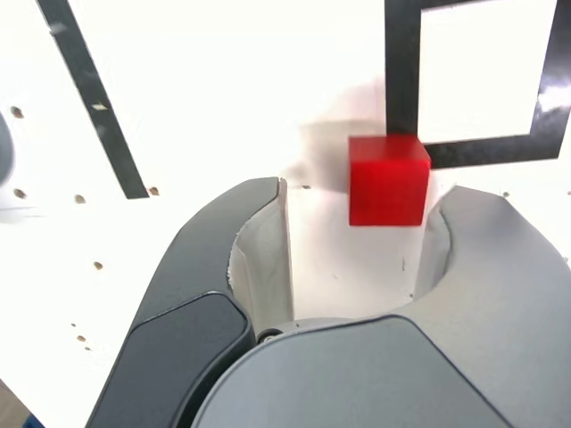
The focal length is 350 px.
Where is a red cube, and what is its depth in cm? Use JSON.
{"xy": [389, 167], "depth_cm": 17.6}
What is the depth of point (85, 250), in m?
0.295
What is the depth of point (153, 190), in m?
0.253
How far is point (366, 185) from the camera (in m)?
0.183
